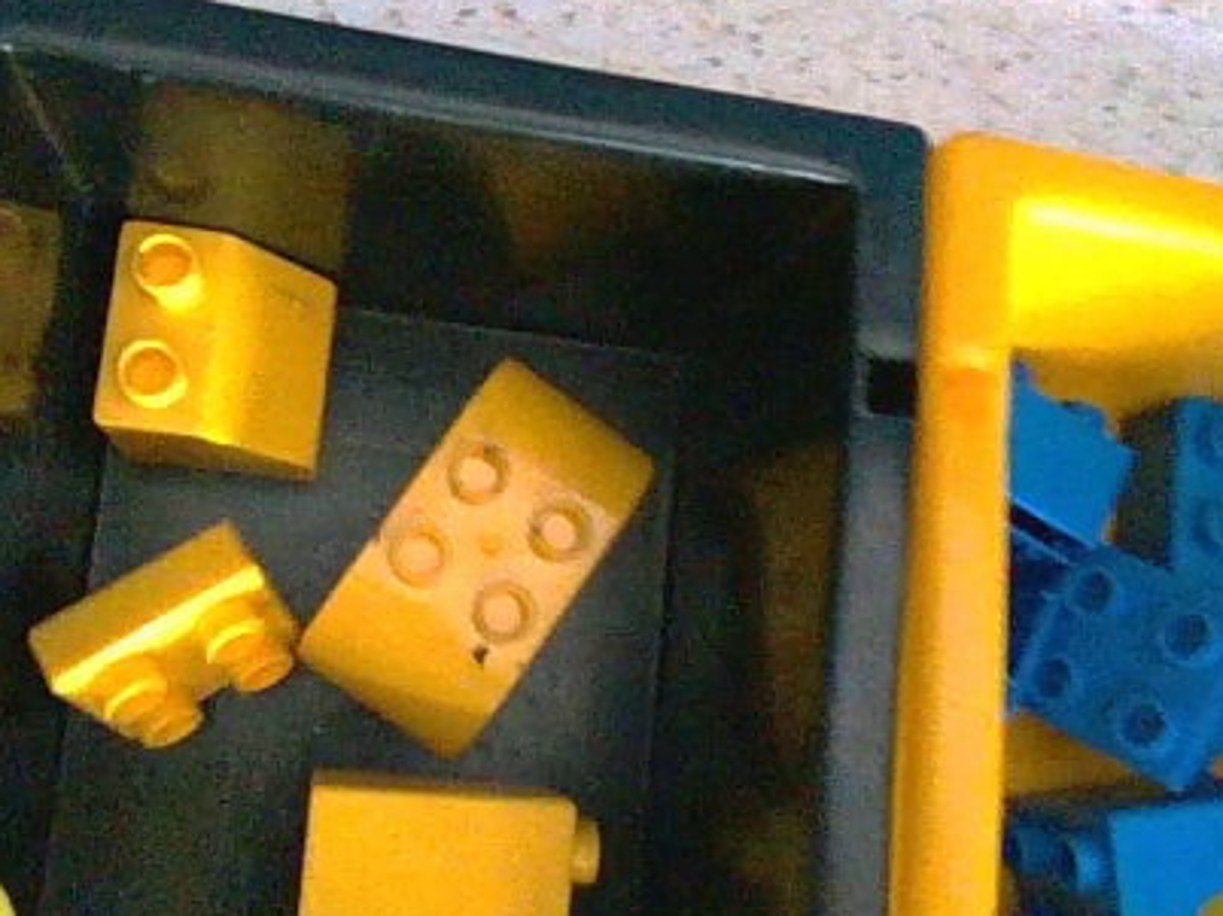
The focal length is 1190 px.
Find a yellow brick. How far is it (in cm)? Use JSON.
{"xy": [509, 515], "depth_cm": 19.0}
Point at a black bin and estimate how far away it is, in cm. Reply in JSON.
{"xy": [692, 257], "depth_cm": 16.9}
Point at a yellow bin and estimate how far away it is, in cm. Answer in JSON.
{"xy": [1145, 287], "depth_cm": 16.3}
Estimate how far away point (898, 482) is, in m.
0.142
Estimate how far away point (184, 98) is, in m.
0.138
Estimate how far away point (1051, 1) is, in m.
0.249
